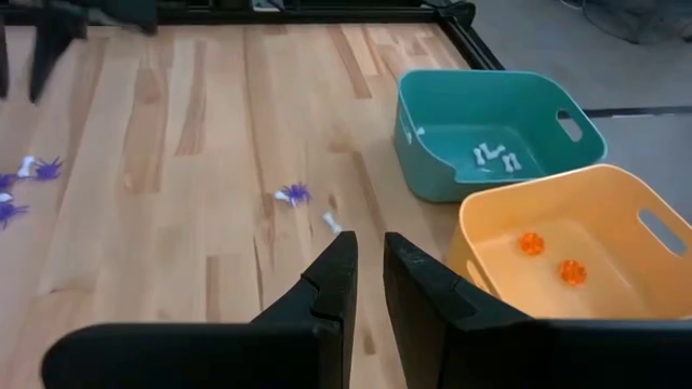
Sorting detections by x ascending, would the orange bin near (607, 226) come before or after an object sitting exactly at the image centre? after
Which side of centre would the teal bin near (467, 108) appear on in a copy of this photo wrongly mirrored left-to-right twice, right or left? right
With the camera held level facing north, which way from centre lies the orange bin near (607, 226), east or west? east
